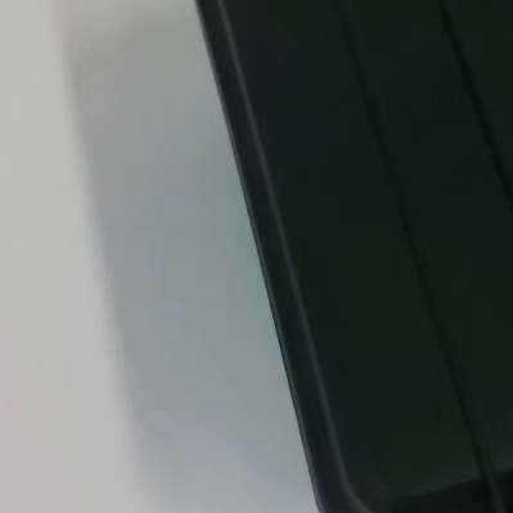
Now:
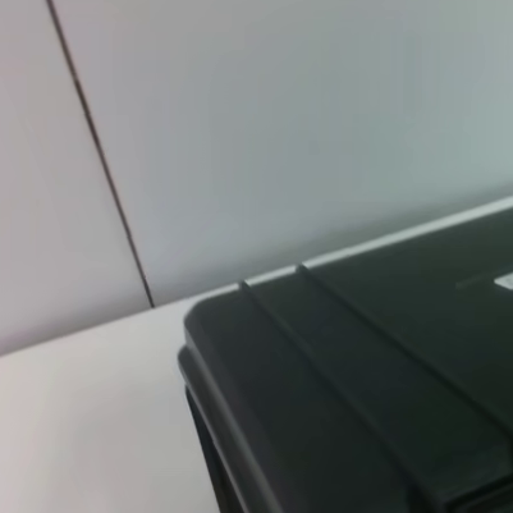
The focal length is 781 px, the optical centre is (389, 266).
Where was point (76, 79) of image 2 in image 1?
out of view
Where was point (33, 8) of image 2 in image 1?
out of view
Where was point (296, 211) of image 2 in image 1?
out of view
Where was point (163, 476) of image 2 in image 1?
[160, 97]
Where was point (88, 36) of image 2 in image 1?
out of view
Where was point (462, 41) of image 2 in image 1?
out of view
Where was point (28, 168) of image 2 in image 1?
out of view
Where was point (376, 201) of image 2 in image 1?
out of view
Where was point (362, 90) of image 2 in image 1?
out of view
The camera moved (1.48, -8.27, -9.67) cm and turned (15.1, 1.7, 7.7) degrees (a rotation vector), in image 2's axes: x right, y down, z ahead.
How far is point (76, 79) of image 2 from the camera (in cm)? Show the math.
In image 1: out of view, so can't triangulate
Depth ≈ 36.5 cm
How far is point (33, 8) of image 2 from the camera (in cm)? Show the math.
In image 1: out of view, so can't triangulate
Depth ≈ 33.3 cm
